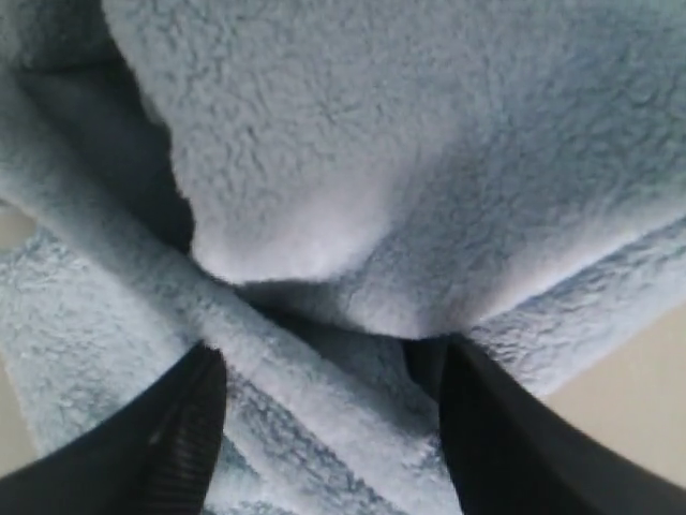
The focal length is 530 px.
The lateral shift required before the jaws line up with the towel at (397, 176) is 11 millimetres right.
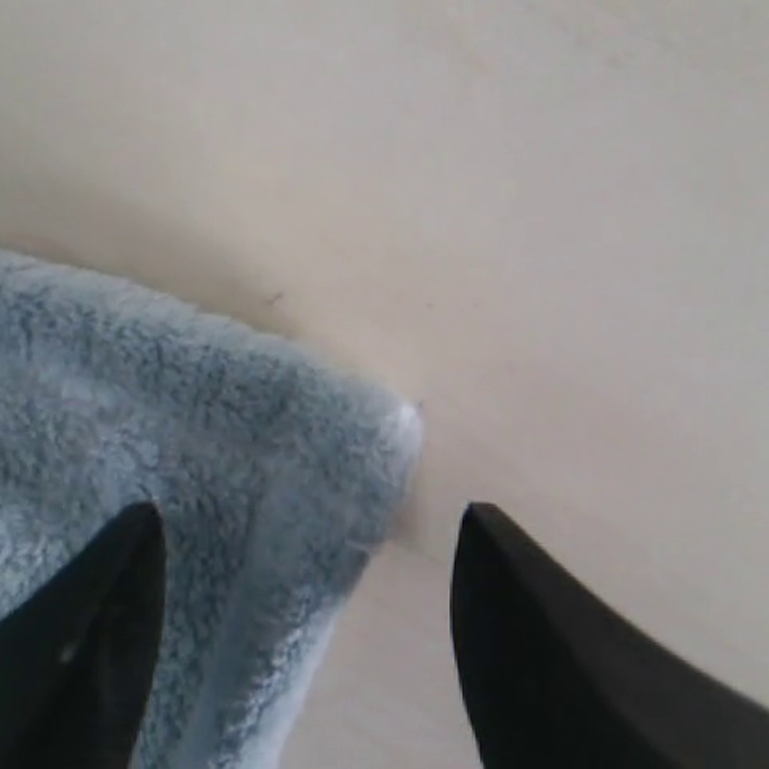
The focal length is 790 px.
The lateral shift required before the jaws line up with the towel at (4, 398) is 49 millimetres left.
